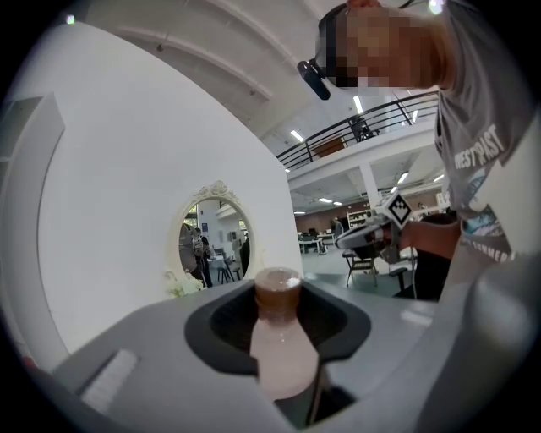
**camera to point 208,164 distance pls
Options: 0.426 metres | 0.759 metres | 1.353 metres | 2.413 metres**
0.759 metres

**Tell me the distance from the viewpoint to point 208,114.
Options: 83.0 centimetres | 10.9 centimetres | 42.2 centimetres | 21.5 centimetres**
83.0 centimetres

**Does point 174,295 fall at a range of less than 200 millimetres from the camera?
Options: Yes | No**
No

